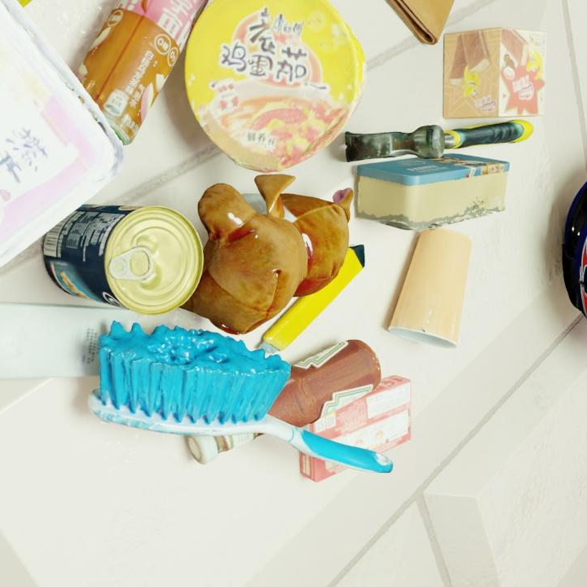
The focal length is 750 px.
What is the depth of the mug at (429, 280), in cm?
83.9
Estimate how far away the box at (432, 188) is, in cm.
79.4
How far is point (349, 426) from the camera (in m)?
0.804
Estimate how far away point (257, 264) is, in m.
0.574
